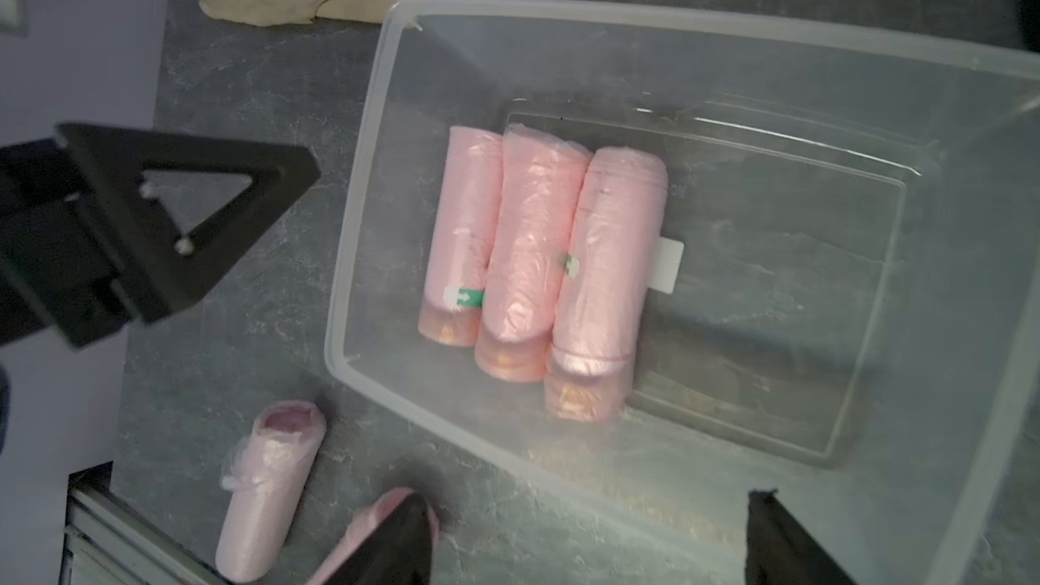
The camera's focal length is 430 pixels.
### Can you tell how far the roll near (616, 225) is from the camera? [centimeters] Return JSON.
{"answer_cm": 21.7}

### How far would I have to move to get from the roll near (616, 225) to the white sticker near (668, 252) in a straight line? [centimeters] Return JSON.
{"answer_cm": 5.6}

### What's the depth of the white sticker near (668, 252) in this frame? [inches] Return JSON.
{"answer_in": 10.3}

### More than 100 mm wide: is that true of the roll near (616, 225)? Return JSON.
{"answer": false}

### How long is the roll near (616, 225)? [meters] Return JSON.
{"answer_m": 0.134}

